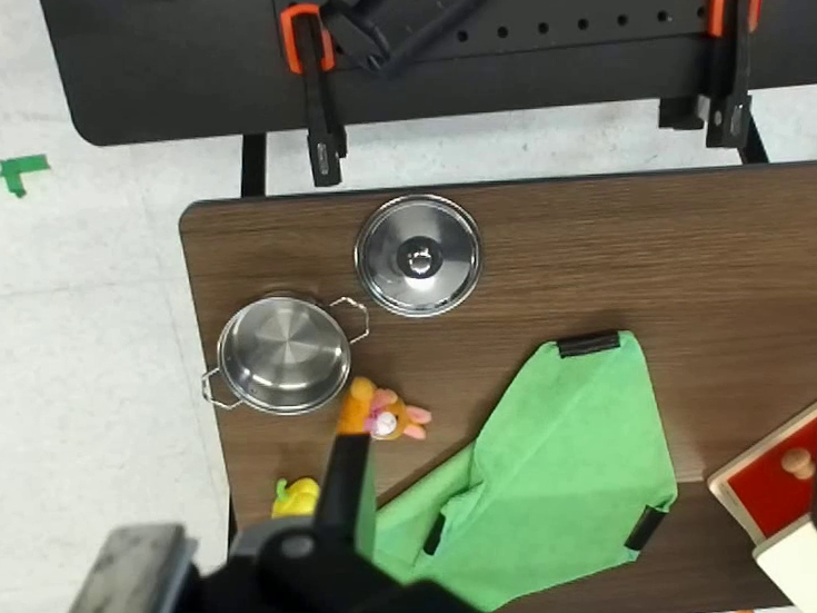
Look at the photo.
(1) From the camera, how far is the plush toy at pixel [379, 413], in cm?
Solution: 69.3 cm.
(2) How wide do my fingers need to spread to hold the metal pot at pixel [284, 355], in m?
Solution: 0.107 m.
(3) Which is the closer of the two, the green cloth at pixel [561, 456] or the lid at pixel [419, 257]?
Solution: The lid.
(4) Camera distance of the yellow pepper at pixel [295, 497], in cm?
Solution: 72.6 cm.
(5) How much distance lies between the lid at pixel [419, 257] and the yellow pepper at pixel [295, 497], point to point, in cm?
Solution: 24.5 cm.
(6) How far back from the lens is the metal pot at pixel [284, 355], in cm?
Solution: 67.8 cm.
